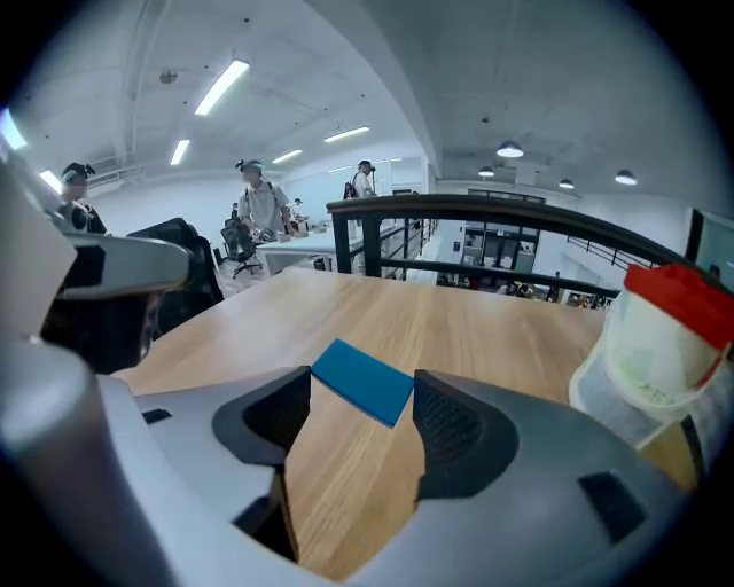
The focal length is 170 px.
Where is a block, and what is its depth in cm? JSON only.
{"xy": [358, 375], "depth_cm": 9.6}
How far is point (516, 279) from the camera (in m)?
0.474
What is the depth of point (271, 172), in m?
5.028
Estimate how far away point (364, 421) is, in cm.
18.5
